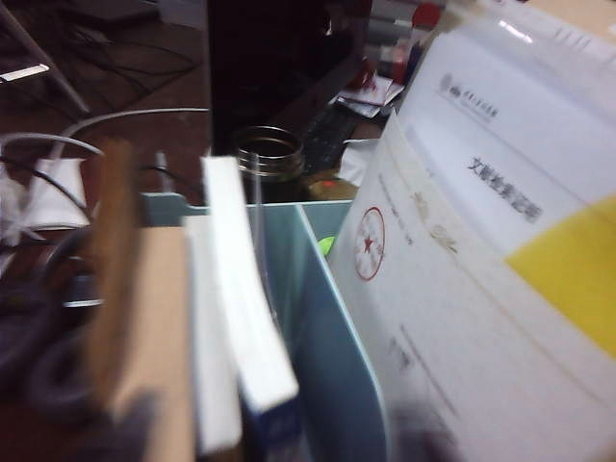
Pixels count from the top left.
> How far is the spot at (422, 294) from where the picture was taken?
19.1 cm.
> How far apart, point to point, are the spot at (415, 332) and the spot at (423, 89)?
12.1 cm.
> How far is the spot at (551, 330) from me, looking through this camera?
13.9 cm.
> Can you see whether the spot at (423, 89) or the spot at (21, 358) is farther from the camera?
The spot at (21, 358).
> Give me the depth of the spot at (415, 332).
19.5 cm.
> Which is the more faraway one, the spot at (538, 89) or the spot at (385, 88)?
The spot at (385, 88).
